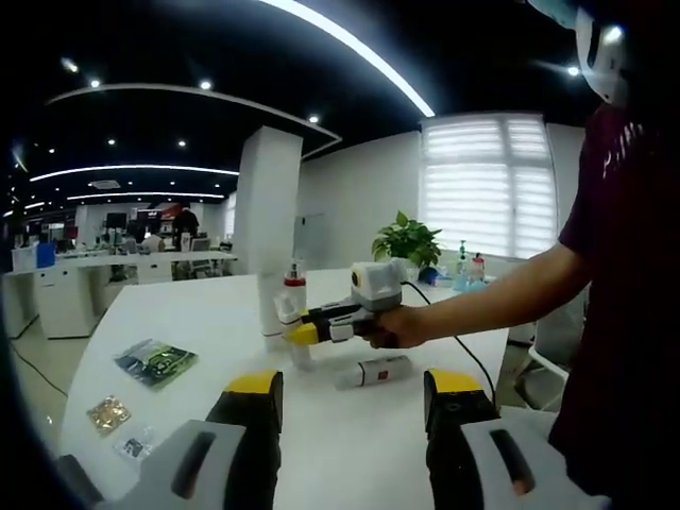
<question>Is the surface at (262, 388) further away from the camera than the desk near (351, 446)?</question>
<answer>no</answer>
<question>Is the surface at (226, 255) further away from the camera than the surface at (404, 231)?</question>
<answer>yes</answer>
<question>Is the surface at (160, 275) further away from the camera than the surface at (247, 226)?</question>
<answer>no</answer>
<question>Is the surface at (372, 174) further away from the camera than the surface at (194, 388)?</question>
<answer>yes</answer>
